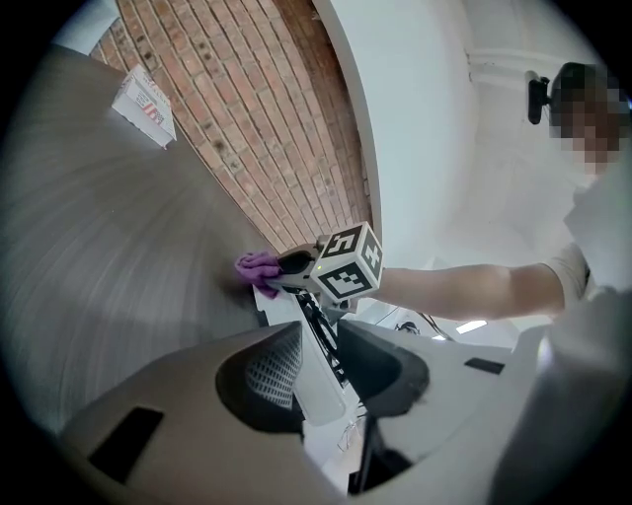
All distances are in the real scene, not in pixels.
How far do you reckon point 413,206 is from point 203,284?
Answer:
50.2 inches
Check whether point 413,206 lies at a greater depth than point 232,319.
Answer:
yes
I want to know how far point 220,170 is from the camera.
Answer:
19.3 inches
